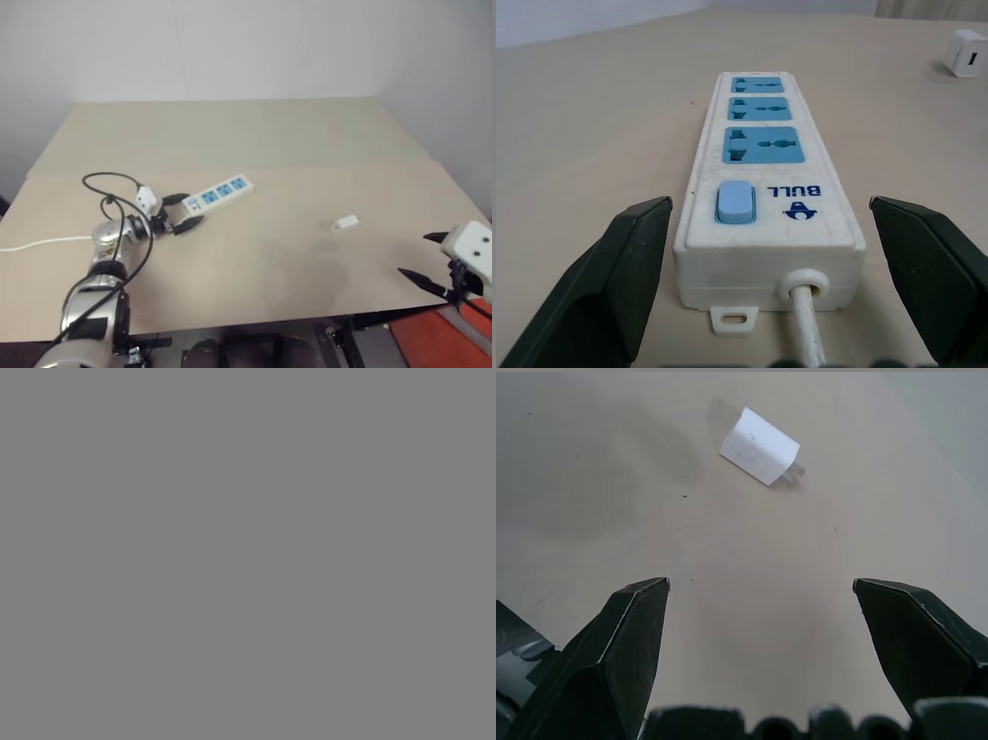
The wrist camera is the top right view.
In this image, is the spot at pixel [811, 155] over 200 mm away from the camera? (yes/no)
no

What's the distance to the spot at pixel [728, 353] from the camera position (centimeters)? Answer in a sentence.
The spot at pixel [728, 353] lies at roughly 9.3 cm from the camera.

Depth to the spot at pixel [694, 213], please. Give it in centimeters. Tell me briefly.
The spot at pixel [694, 213] sits 9.6 cm from the camera.

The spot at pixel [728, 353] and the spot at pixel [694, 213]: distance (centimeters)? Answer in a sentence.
The distance separating the spot at pixel [728, 353] and the spot at pixel [694, 213] is roughly 4.5 cm.

